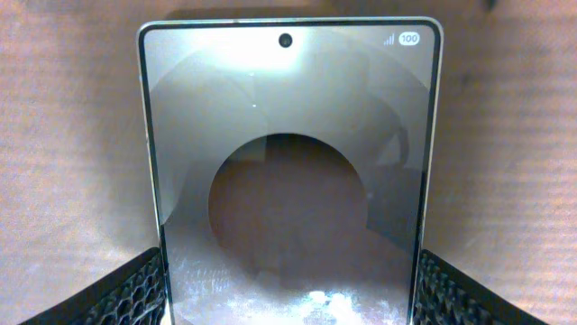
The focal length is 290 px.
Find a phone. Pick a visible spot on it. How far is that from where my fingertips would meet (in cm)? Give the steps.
Where the fingertips would meet: pixel (287, 266), depth ≈ 9.5 cm
Phone: pixel (291, 100), depth ≈ 8.3 cm
Forward = object depth - fingertip depth = 8.3 - 9.5 = -1.2 cm
Right of the fingertips ≈ 0.1 cm
Down from the fingertips ≈ -5.1 cm
Total distance = sqrt(forward^2 + right^2 + down^2) = sqrt((-1.2)^2 + 0.1^2 + (-5.1)^2) = 5.2 cm
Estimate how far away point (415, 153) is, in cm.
8.7
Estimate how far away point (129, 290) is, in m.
0.077
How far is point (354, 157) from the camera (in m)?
0.088
